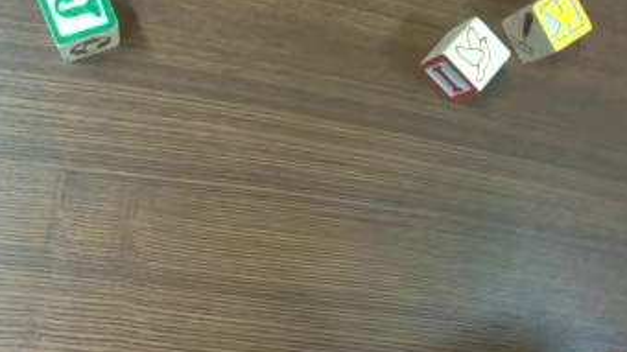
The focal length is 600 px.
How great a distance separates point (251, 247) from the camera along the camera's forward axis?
0.315 m

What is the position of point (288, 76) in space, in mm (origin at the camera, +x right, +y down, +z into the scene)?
(-14, -54, 327)

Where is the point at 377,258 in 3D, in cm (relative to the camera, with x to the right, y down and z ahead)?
(3.5, 4.6, 33.4)

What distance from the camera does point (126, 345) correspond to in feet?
0.963

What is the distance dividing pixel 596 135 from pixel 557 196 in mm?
48

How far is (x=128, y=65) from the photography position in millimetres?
303

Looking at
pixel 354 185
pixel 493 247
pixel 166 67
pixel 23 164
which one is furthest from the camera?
pixel 493 247

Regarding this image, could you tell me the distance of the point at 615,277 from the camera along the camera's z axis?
377mm

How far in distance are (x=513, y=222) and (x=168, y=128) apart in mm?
207

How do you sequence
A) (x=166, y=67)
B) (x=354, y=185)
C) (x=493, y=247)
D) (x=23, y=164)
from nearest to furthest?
(x=23, y=164)
(x=166, y=67)
(x=354, y=185)
(x=493, y=247)

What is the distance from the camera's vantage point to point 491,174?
0.358 metres

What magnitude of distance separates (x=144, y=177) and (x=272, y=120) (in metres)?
0.074

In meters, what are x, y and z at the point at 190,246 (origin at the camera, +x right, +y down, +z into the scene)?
(-0.064, 0.036, 0.306)

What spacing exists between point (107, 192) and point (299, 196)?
100mm

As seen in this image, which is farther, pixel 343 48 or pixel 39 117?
pixel 343 48

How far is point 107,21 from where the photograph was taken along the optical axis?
10.78 inches

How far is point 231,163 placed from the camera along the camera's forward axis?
0.315m

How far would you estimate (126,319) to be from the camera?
0.966 feet

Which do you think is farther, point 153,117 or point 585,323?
point 585,323

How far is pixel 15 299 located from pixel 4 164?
0.066m

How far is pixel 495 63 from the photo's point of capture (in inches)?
12.94

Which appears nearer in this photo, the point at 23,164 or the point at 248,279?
the point at 23,164

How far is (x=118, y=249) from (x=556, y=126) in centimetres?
26.6
